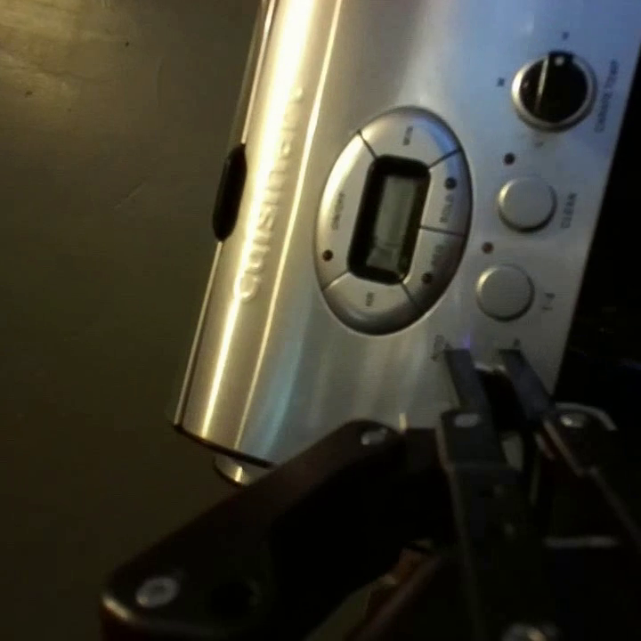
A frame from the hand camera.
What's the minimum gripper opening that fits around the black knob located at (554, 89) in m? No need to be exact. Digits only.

0.02

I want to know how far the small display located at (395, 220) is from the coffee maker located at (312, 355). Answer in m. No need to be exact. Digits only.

0.04

